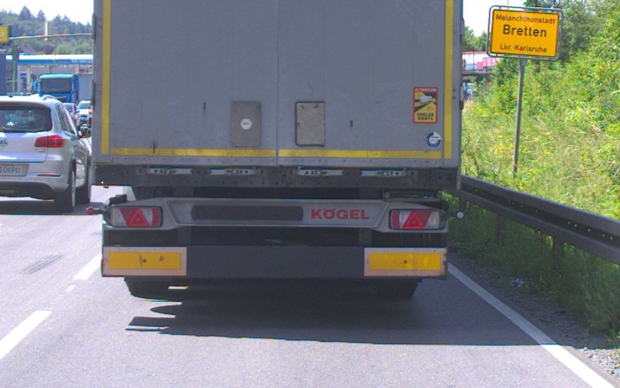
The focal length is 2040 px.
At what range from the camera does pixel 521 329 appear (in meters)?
14.4

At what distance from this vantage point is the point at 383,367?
40.6ft

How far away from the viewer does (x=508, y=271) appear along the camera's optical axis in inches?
795

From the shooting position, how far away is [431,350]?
13370mm

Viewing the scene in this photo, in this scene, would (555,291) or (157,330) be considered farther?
(555,291)

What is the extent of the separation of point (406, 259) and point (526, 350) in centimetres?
113

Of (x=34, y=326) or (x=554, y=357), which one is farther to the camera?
(x=34, y=326)

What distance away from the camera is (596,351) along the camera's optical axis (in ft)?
44.0

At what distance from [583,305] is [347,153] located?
3538 mm

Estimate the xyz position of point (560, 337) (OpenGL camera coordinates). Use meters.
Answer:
(1.72, -0.98, -14.09)

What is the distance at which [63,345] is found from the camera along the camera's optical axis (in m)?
13.5

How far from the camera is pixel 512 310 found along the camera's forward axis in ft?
52.6

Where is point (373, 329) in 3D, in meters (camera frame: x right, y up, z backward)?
(0.45, -0.94, -14.40)

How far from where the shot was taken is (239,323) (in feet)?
48.0

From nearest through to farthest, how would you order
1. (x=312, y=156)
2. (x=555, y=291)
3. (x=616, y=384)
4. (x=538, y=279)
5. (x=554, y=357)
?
(x=616, y=384)
(x=554, y=357)
(x=312, y=156)
(x=555, y=291)
(x=538, y=279)

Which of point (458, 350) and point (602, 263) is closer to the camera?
point (458, 350)

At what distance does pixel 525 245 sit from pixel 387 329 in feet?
16.5

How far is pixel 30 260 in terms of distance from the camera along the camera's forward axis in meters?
20.1

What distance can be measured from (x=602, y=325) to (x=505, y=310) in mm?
1215

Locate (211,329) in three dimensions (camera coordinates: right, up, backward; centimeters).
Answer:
(-69, -94, -1424)

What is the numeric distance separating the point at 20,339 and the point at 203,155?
172cm

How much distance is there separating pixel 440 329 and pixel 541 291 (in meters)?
3.56

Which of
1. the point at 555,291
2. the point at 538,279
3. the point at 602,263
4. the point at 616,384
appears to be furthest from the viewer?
the point at 538,279
